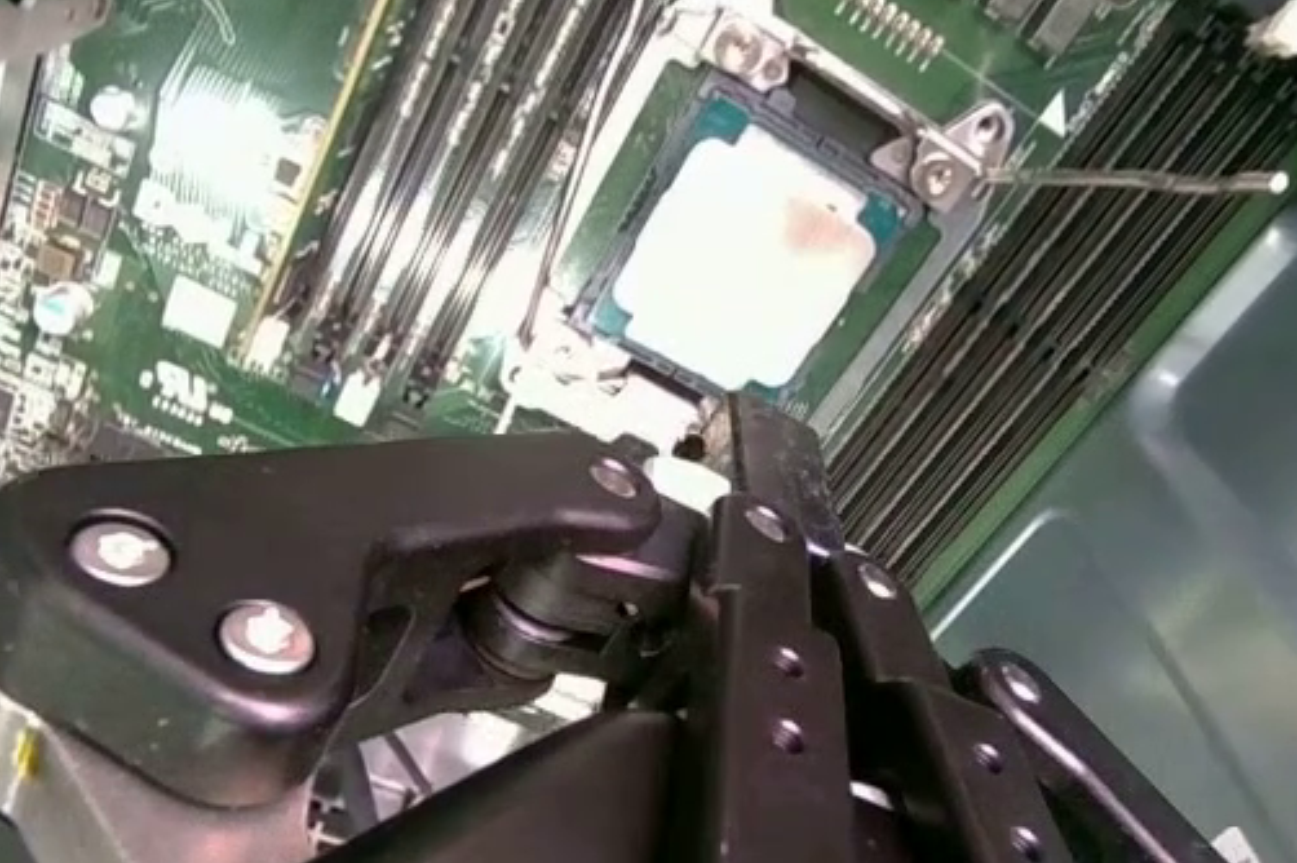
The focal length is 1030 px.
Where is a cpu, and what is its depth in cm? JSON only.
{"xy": [745, 270], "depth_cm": 20.7}
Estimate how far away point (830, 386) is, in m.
0.229
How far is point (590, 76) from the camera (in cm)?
19.4
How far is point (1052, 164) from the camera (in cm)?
20.5
